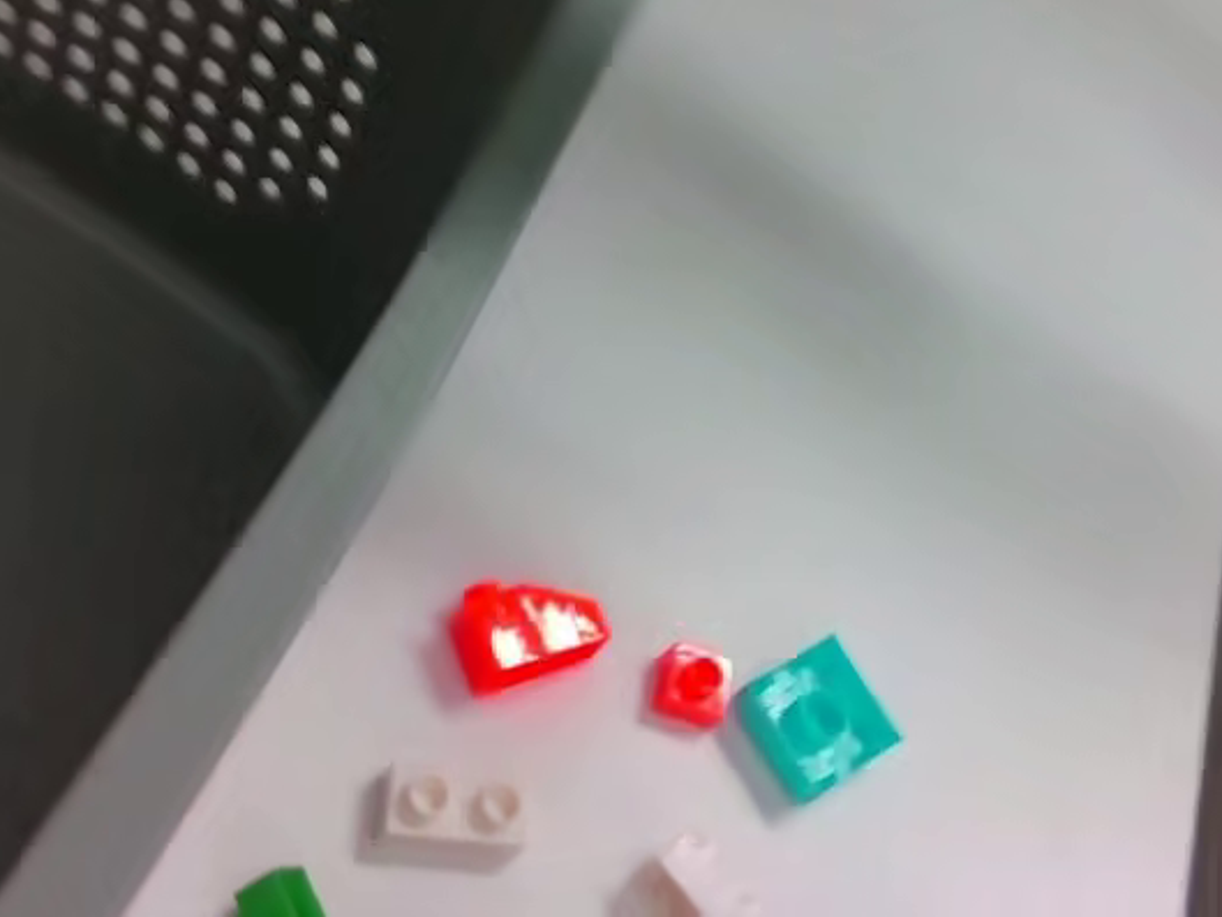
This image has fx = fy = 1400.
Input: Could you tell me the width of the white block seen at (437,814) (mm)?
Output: About 19 millimetres.
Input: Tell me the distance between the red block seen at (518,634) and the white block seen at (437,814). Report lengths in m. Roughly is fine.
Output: Straight line: 0.05 metres.
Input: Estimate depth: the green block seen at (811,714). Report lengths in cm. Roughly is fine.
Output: 35 centimetres or so.
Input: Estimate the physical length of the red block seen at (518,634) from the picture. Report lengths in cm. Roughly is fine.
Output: Maybe 3 centimetres.
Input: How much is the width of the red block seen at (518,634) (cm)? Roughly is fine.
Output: Close to 2 centimetres.
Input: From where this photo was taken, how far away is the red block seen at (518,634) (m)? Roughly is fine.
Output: 0.33 metres from the camera.
